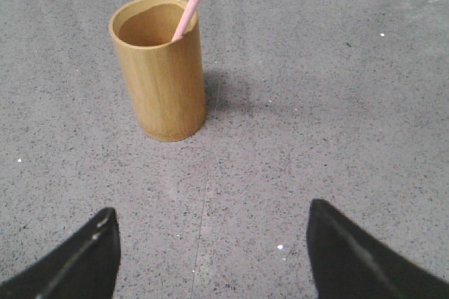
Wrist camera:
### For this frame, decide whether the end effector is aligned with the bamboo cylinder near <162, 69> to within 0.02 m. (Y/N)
N

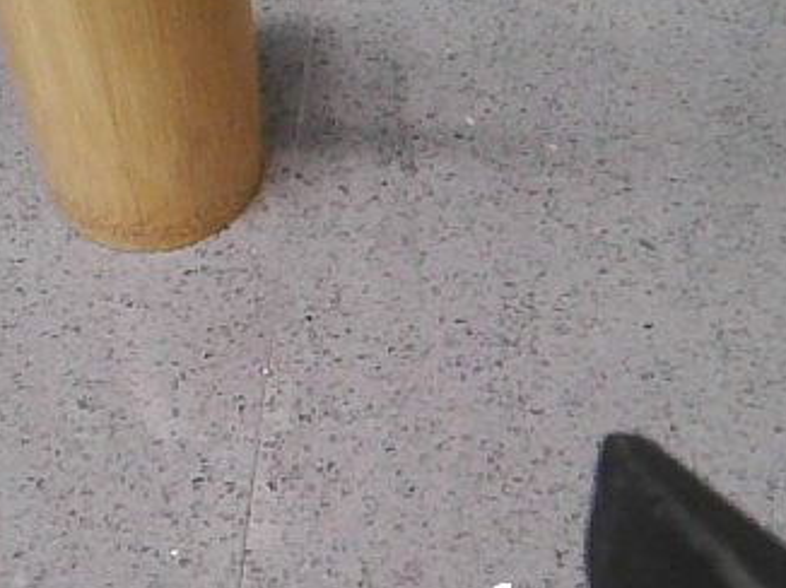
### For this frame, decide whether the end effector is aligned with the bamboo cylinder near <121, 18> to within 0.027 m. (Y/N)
N

